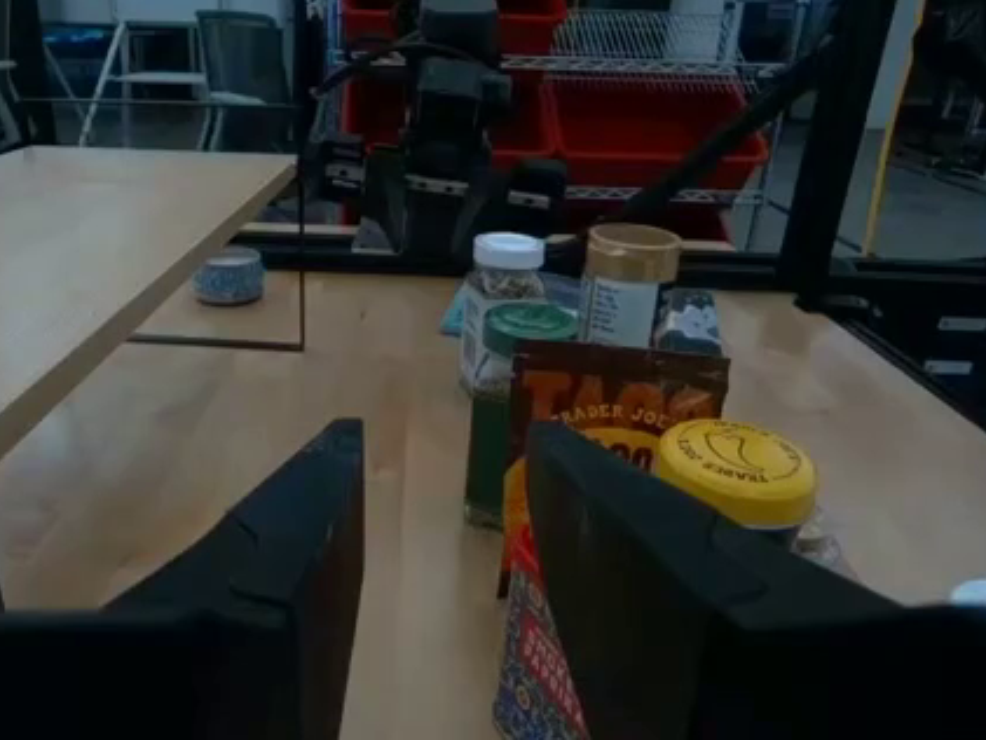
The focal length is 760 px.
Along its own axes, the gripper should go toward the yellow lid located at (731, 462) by 3.9 inches right and 2.6 inches down.
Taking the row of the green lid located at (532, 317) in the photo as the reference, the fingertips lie below it.
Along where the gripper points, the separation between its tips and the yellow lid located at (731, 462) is 4.5 inches.
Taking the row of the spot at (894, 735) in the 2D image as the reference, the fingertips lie above it.
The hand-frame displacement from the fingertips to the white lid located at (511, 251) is 2.6 inches right, 2.4 inches down and 14.2 inches forward.
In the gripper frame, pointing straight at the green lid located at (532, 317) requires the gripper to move down.
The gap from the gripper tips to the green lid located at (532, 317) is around 10.2 inches.
